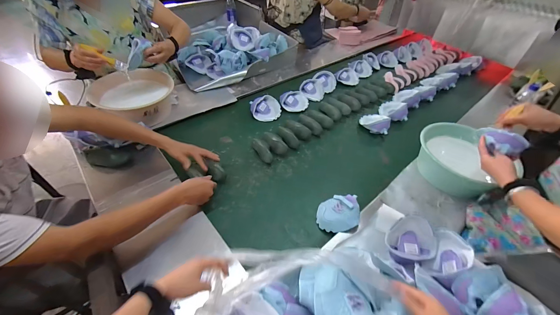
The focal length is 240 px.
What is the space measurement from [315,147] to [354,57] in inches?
40.48

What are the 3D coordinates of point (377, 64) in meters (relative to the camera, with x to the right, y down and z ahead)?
(0.647, -0.618, 1.602)

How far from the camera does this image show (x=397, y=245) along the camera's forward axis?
626 millimetres

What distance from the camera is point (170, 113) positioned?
1063 mm

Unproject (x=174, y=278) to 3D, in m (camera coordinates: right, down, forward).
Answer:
(-0.176, 0.202, 0.401)

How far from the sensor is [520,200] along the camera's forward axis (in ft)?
1.879

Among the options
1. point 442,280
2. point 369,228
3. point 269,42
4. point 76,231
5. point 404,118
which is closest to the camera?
point 76,231

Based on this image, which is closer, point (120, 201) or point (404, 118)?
point (120, 201)

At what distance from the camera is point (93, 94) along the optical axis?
97.9cm

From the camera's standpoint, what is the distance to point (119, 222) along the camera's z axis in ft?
1.839

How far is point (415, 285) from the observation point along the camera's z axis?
51.5 cm

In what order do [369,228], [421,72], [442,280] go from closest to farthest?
[442,280]
[369,228]
[421,72]

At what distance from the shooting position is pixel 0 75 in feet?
2.519

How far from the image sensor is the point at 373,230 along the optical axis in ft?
2.332

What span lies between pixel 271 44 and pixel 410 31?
1428 millimetres

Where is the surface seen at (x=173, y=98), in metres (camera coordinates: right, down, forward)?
(-0.501, -0.278, 1.127)

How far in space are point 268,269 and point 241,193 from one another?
0.412 m

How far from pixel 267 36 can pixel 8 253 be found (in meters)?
1.257

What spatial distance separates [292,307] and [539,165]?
914 mm

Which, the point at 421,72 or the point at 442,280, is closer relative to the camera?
the point at 442,280

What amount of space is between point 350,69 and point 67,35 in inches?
54.05

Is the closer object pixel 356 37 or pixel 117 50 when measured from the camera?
pixel 117 50

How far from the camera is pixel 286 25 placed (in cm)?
156.5
